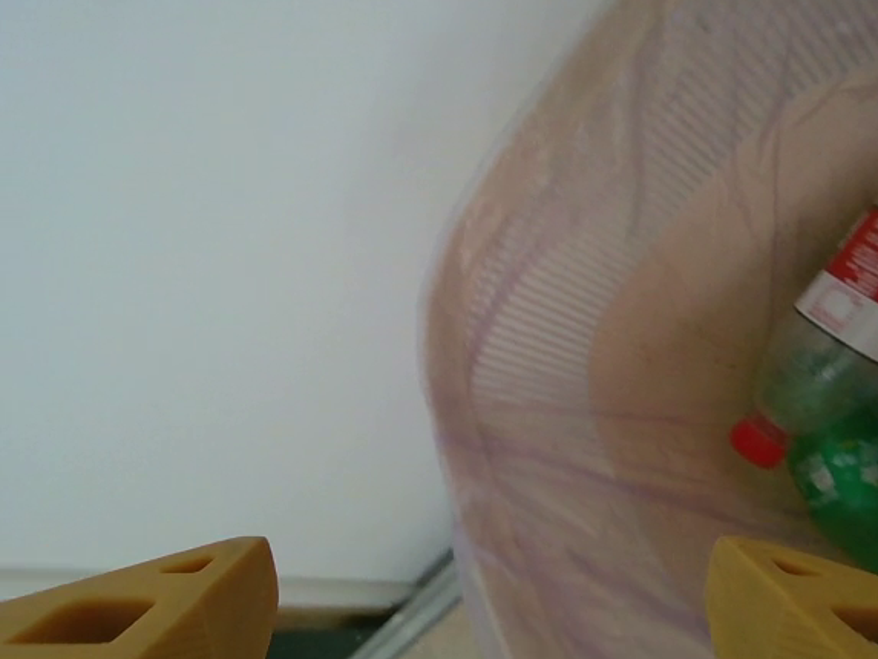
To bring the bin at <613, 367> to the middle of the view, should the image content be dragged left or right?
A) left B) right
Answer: A)
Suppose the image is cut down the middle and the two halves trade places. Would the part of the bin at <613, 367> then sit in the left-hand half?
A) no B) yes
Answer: B)
